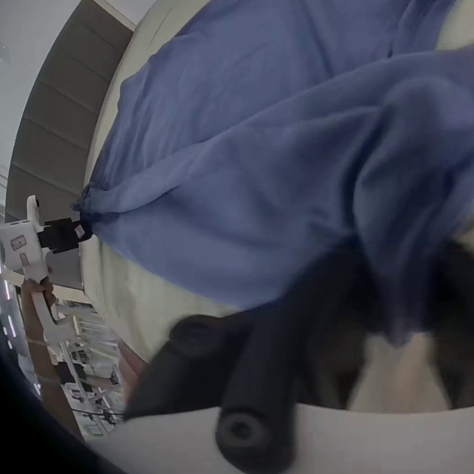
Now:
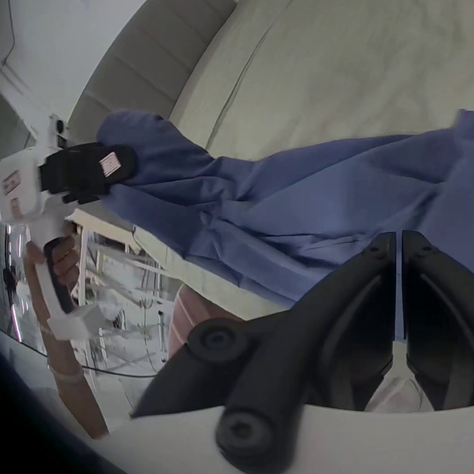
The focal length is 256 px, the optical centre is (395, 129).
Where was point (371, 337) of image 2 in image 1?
on the gripper
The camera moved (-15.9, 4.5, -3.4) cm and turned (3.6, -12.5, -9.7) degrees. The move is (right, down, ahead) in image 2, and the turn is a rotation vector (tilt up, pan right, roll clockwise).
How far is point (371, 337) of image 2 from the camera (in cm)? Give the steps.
In image 1: it moves with the camera, so can't triangulate
Estimated depth: about 6.6 cm
